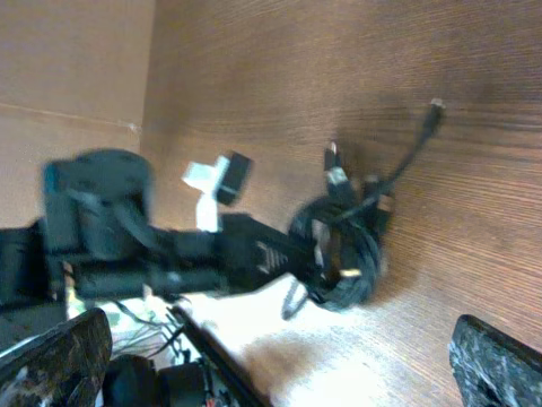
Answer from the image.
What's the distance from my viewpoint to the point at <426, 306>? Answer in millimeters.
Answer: Around 281 mm.
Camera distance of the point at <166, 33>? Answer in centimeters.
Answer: Approximately 83.7 cm.
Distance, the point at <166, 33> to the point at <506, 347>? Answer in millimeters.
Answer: The distance is about 917 mm.
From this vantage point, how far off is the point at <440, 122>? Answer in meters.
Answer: 0.279 m.
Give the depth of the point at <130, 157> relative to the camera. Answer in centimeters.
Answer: About 26.2 cm.
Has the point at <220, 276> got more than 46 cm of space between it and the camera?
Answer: no
